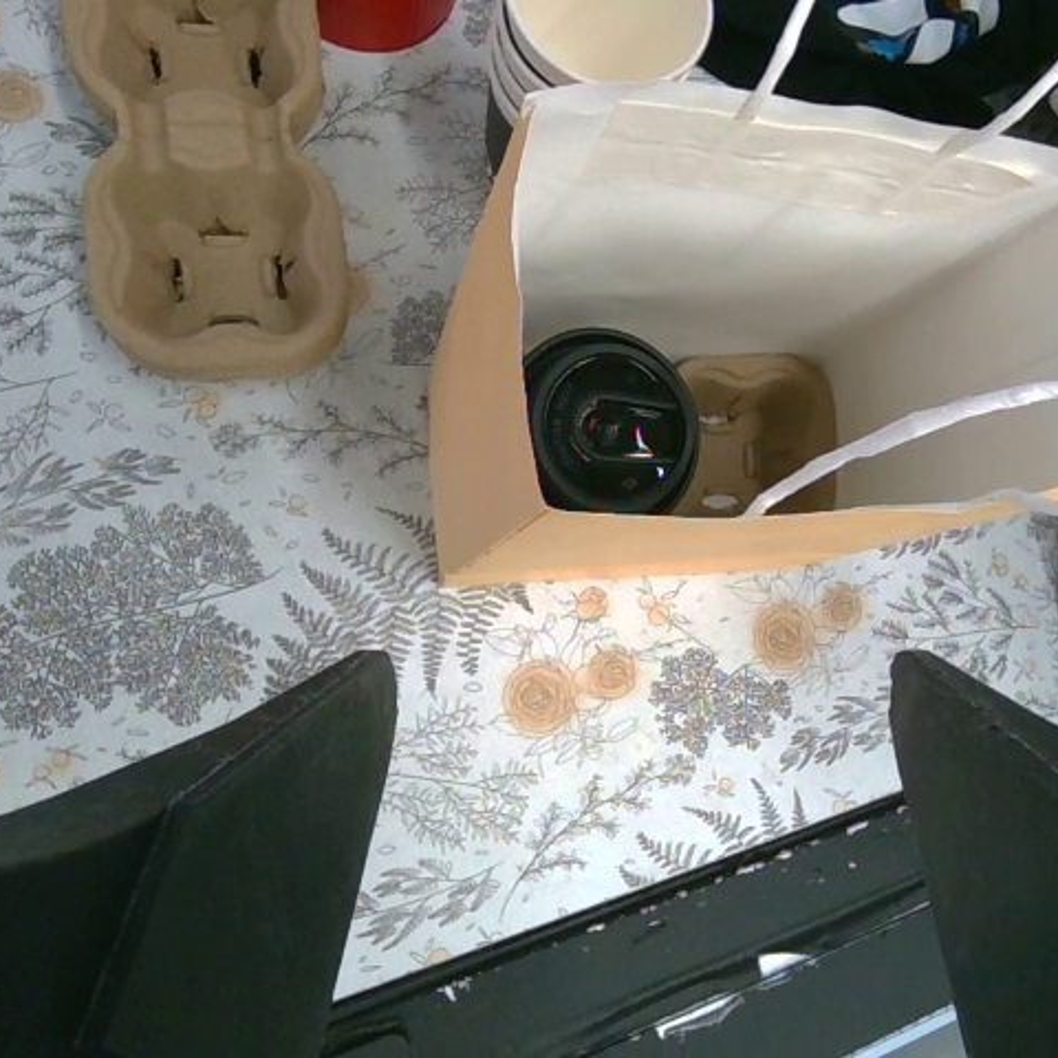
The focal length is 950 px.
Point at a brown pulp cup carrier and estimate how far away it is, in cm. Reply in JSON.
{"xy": [219, 274], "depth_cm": 45.0}
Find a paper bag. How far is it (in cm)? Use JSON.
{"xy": [796, 230], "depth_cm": 35.9}
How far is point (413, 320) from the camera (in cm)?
50.8
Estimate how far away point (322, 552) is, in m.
0.479
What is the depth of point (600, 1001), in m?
0.494
